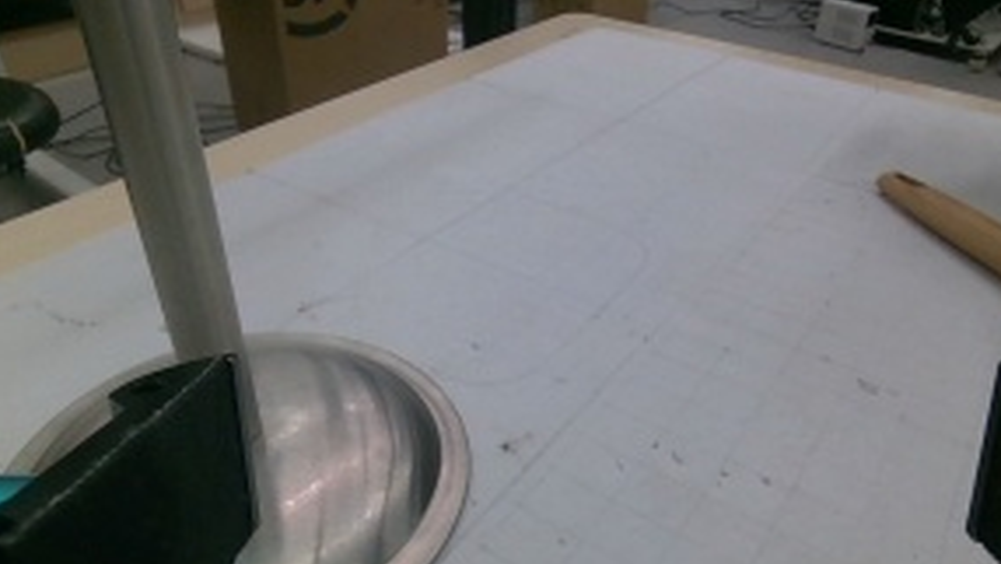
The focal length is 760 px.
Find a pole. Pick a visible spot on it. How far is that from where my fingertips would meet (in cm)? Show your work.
Where the fingertips would meet: at (600, 397), depth ≈ 11.4 cm
Pole: at (152, 138), depth ≈ 17.7 cm
Forward = object depth - fingertip depth = 17.7 - 11.4 = 6.3 cm
Right of the fingertips ≈ -9.9 cm
Down from the fingertips ≈ -5.6 cm
Total distance = sqrt(forward^2 + right^2 + down^2) = sqrt(6.3^2 + (-9.9)^2 + (-5.6)^2) = 13.0 cm
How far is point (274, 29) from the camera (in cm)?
170.4
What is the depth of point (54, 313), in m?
0.314
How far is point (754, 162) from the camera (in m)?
0.472
